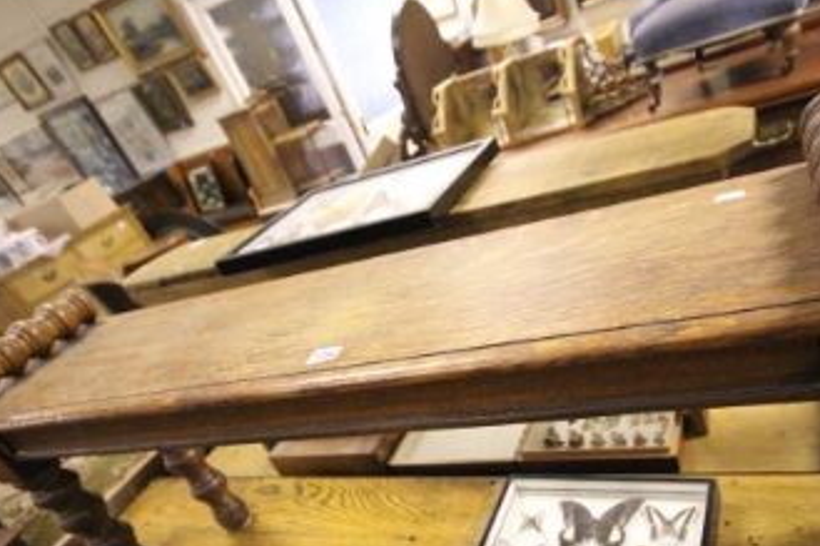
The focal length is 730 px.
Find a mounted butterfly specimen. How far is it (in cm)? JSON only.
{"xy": [596, 527], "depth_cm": 102.5}
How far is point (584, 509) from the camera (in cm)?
105.1
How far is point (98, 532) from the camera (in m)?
1.079
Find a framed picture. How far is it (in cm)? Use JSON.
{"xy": [365, 208], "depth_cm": 126.2}
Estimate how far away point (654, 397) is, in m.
0.627
